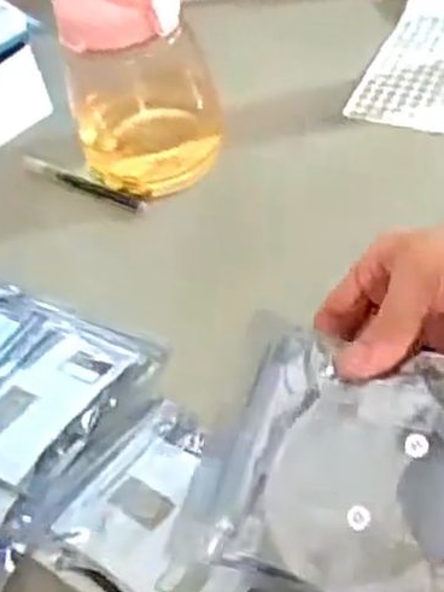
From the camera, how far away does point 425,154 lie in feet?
2.439

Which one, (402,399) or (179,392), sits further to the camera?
(179,392)

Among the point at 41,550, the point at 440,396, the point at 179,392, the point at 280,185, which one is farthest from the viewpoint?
the point at 280,185

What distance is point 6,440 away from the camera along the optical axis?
22.71 inches

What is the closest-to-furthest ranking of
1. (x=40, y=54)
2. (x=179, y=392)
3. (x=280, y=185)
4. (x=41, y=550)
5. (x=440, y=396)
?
(x=440, y=396), (x=41, y=550), (x=179, y=392), (x=280, y=185), (x=40, y=54)

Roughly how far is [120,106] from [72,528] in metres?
0.354

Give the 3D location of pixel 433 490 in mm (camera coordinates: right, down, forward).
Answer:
(92, 85, 380)

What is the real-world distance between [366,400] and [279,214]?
35.9 centimetres

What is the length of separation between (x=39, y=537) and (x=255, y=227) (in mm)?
320

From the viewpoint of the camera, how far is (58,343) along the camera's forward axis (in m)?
0.636

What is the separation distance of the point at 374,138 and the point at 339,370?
376mm

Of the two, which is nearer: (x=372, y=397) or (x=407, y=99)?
(x=372, y=397)

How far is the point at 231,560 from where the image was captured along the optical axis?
0.419 m

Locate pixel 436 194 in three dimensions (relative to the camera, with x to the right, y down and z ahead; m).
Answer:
(0.181, -0.086, 0.742)

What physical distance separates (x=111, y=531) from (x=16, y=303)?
0.696 ft

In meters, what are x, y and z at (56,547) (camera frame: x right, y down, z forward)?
(-0.097, 0.148, 0.529)

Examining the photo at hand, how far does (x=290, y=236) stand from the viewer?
0.745 meters

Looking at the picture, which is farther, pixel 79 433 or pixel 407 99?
pixel 407 99

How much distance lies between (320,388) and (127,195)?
1.194ft

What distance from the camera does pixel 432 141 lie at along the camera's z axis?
74.1cm

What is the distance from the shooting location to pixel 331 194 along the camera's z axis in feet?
2.485

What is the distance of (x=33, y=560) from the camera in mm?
528

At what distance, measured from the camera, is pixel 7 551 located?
531 mm
